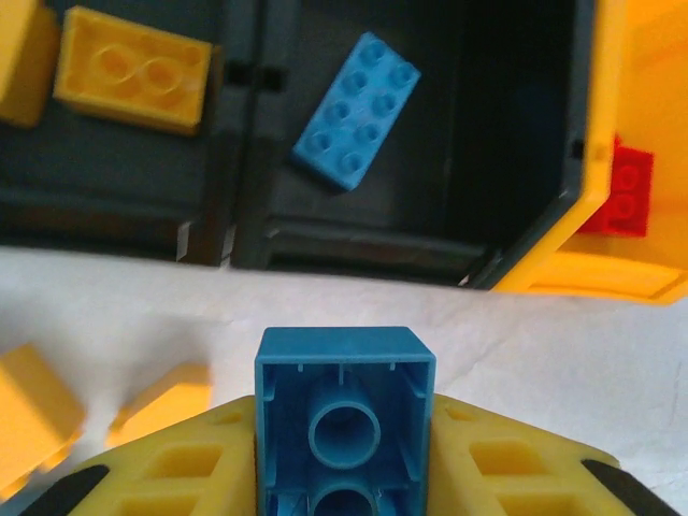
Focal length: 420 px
The real-world distance between the blue brick at (357, 111) and the yellow brick at (134, 77) is approximately 9 centimeters.
When the yellow brick at (134, 77) and the blue lego at (344, 398) are compared by camera distance, the farther is the yellow brick.
Relative to the camera, the yellow-orange bin at (645, 65) sits at a depth of 24 centimeters.
Out of point (254, 221) and the blue brick at (357, 111), closest to the camera is point (254, 221).
Between point (383, 466) and the red brick at (624, 194), the greater distance from the camera belongs to the red brick at (624, 194).
Ranking point (321, 295) and point (595, 139) by depth, the farther comes out as point (321, 295).
